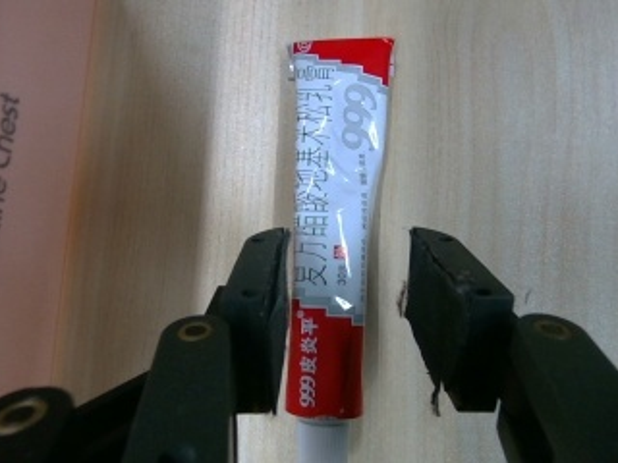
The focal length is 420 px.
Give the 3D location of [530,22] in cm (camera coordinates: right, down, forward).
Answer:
(7.4, -7.0, 13.7)

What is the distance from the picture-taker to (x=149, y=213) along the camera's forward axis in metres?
0.14

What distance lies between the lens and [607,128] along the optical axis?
0.426ft

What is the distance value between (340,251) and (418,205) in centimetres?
4.2

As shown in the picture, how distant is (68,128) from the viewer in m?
0.14

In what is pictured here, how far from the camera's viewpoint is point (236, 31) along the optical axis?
0.483 ft

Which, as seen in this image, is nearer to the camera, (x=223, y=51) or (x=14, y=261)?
(x=14, y=261)

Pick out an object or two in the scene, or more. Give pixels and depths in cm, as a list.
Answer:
- tube [338,222]: 10.4 cm

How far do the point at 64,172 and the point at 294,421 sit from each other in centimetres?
10.6

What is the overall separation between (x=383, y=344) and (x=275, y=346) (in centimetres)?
6.2

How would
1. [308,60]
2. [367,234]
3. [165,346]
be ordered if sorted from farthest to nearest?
[308,60] > [367,234] > [165,346]

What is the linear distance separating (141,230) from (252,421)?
0.07 metres

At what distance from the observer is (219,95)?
0.473ft

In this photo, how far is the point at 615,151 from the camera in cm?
12.9

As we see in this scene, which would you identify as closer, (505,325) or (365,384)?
(505,325)

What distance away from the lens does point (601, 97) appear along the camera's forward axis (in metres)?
0.13

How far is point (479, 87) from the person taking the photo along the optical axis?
13.6cm

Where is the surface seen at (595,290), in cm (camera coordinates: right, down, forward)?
(8.6, 1.8, 12.3)
